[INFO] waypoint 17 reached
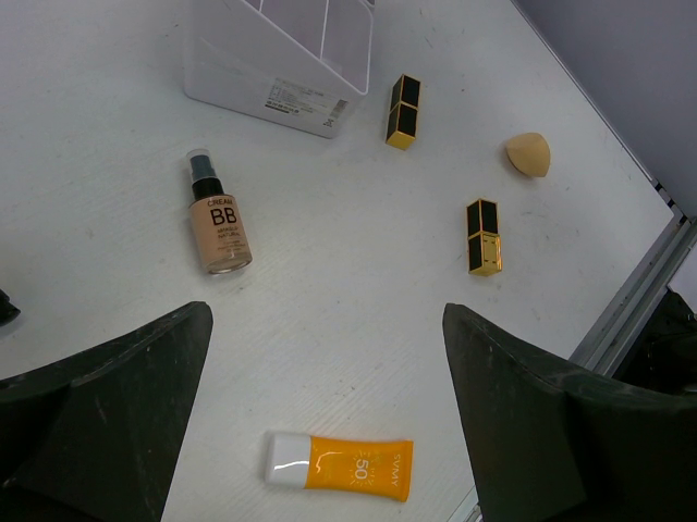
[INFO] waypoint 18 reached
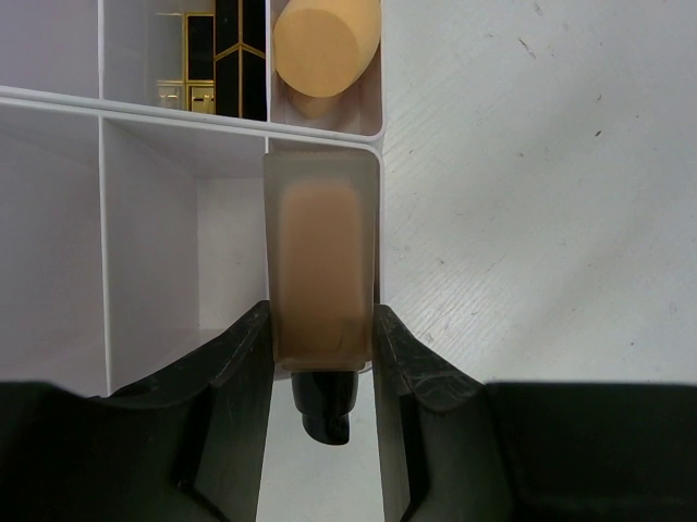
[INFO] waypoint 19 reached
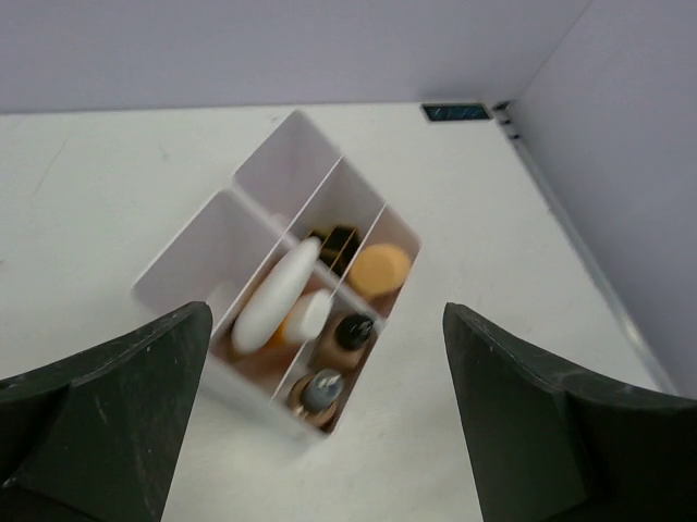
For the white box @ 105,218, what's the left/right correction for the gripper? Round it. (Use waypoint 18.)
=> 3 inches left
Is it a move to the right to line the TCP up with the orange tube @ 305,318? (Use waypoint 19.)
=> no
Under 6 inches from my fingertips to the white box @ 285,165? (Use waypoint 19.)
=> no
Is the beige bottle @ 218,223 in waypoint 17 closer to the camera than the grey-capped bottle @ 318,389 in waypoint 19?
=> no
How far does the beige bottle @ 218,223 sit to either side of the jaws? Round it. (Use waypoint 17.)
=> 3 inches left
